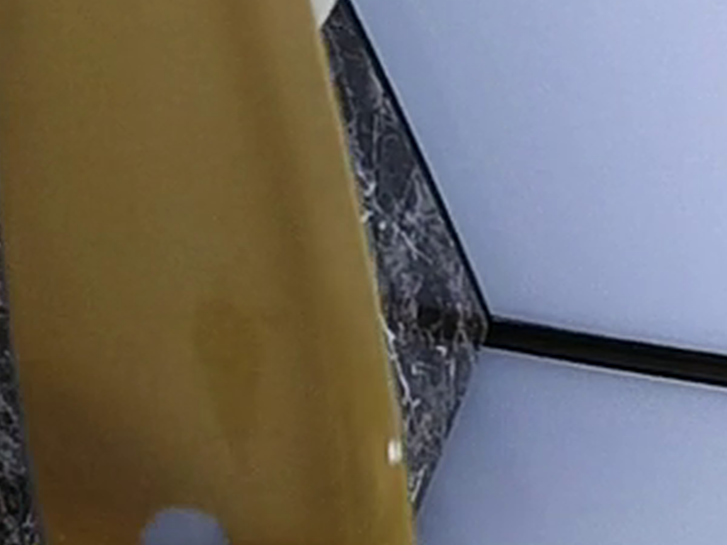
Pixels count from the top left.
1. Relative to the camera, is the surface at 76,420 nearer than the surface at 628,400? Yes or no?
yes
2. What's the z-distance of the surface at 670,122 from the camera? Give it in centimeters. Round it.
67 cm
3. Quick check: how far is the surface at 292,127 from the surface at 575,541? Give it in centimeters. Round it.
95 cm
